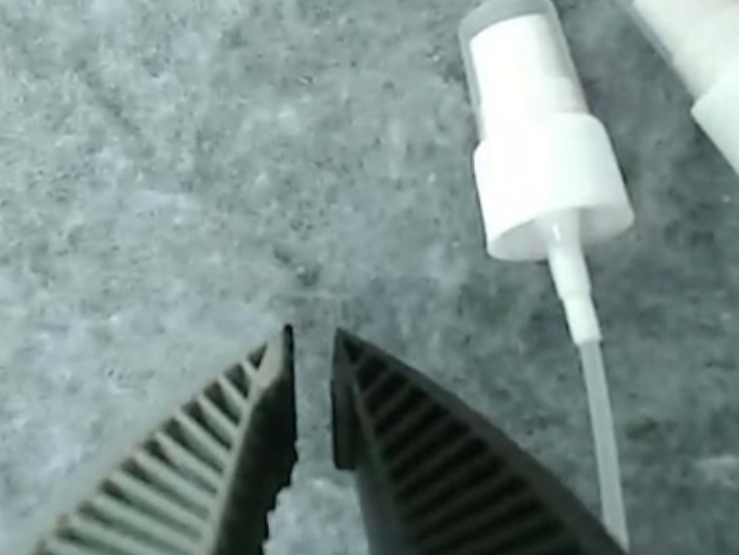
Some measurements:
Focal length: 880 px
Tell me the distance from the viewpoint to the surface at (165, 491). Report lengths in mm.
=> It's 99 mm away.
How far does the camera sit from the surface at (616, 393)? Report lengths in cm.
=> I'd estimate 13.4 cm.
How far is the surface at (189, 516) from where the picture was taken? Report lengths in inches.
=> 3.7 in.
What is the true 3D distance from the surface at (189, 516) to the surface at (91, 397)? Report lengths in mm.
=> That's roughly 58 mm.
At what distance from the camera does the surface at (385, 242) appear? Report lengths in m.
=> Maybe 0.142 m.
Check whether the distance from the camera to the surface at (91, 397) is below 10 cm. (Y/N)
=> N
